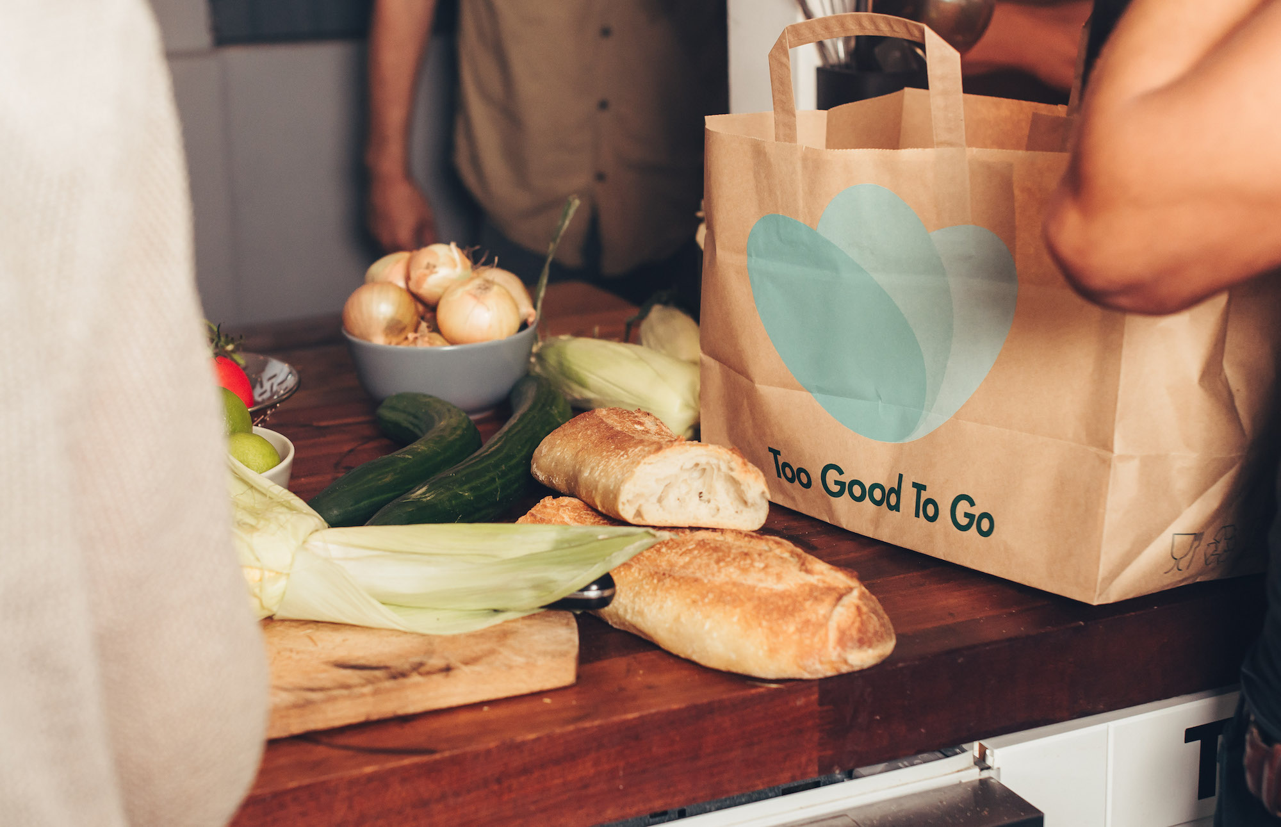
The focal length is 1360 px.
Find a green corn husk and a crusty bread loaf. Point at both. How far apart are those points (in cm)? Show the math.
Green corn husk: pixel (411, 564), depth: about 76.6 cm
Crusty bread loaf: pixel (740, 602), depth: about 73.8 cm
Difference in the image plane: about 18.5 cm
Depth difference = 76.6 - 73.8 = 2.8 cm
Distance = sqrt(difference in the image plane^2 + depth difference^2) = sqrt(18.5^2 + 2.8^2) = 18.7 cm
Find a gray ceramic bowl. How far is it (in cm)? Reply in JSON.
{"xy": [444, 369], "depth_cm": 108.7}
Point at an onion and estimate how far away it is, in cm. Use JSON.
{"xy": [476, 311], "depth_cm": 108.7}
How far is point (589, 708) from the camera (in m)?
0.716
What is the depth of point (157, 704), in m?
0.527
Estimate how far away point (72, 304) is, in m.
0.487
